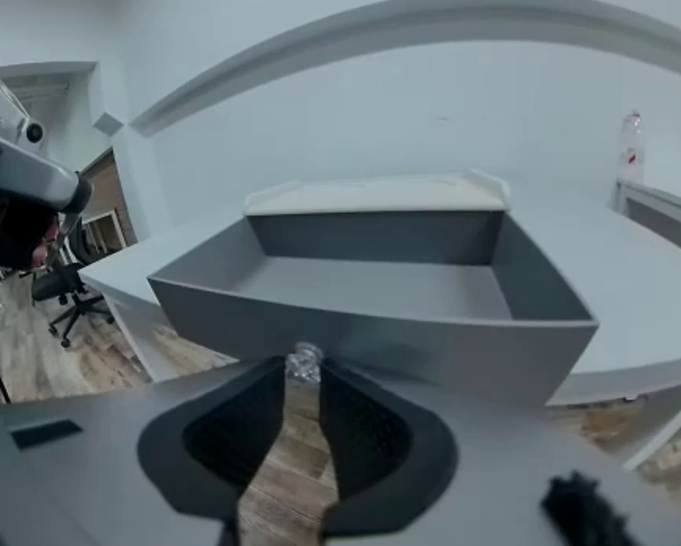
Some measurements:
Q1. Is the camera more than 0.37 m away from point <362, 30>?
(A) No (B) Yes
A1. B

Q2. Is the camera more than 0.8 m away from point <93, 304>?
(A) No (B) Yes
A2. B

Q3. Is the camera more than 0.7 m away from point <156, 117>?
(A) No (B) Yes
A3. B

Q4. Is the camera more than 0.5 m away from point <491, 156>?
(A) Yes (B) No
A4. A

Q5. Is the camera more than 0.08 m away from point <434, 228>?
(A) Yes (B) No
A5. A

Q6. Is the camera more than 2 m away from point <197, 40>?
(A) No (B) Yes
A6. A

